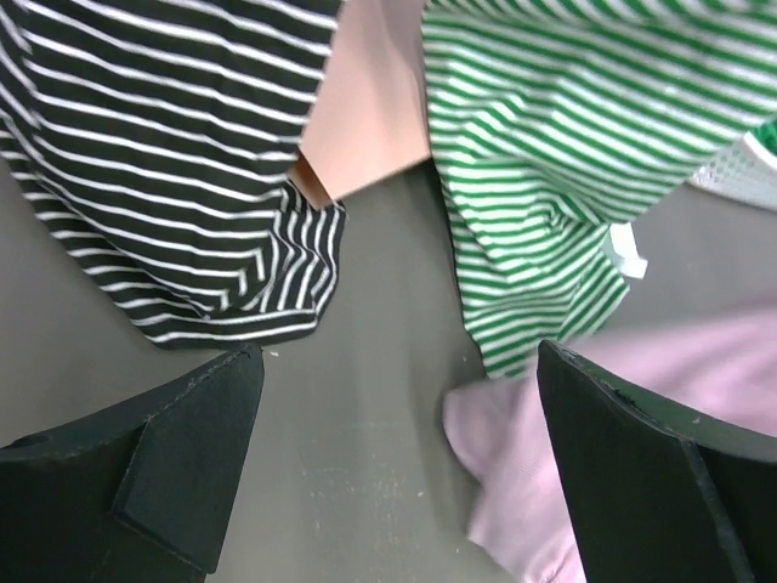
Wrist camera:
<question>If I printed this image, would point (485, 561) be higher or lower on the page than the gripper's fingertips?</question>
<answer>In the image, point (485, 561) appears lower than the gripper's fingertips.</answer>
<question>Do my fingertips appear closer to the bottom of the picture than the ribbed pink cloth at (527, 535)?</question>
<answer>No.</answer>
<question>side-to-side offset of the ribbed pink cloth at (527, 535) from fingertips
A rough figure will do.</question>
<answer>For the ribbed pink cloth at (527, 535): 0.07 m right.</answer>
